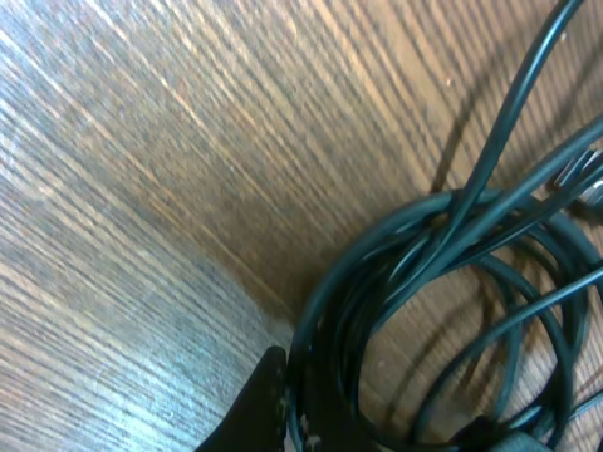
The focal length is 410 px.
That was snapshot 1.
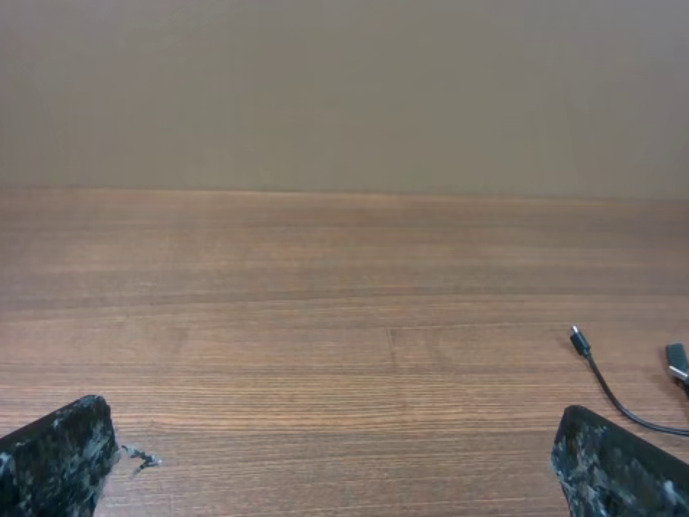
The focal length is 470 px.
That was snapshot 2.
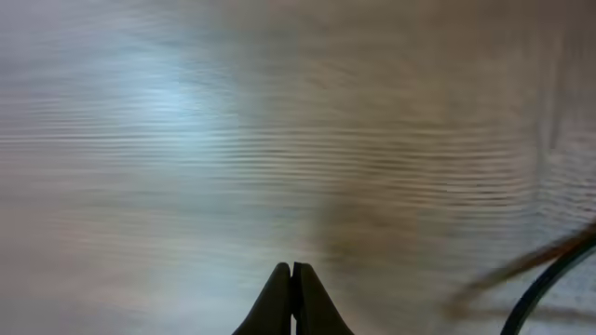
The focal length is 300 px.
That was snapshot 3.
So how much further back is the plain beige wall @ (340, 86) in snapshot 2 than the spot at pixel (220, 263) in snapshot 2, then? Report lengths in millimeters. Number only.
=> 101
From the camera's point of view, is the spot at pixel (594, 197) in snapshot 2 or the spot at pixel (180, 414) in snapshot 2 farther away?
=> spot at pixel (594, 197) in snapshot 2
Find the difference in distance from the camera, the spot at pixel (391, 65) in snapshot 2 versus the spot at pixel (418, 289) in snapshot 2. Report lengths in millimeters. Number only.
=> 109
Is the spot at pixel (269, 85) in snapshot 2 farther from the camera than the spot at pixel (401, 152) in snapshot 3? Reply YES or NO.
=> YES.
